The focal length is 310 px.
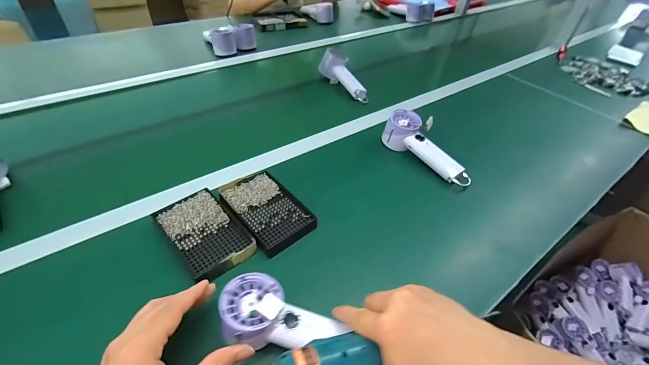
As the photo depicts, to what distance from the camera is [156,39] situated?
3.622 ft

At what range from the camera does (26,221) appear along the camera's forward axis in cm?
53.4

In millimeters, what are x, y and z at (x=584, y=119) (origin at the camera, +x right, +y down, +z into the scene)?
(716, -174, 864)

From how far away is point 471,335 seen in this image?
26.6cm

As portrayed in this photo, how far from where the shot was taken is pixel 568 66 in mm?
1054

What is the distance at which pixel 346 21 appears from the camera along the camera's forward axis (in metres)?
1.405

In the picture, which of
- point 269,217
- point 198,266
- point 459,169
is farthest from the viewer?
point 459,169

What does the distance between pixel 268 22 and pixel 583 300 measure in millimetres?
1425

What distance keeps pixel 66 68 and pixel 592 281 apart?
181.1cm

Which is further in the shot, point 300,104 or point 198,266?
point 300,104

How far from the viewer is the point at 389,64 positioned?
5.969 feet

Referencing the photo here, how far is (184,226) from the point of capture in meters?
0.445

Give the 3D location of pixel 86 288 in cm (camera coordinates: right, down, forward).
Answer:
(-40.2, 18.0, 53.0)

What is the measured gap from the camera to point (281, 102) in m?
0.837

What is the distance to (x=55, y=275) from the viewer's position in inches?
19.08

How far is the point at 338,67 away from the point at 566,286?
3.320 ft

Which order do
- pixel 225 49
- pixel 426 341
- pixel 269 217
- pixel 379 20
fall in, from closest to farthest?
1. pixel 426 341
2. pixel 269 217
3. pixel 225 49
4. pixel 379 20

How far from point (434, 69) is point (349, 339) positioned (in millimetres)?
1677

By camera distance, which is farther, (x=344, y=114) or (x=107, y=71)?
(x=107, y=71)

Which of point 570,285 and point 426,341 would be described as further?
point 570,285

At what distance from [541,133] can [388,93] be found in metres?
1.020

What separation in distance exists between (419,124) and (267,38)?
28.95 inches

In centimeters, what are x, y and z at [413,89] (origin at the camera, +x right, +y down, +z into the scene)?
(51.2, -53.8, 180.3)
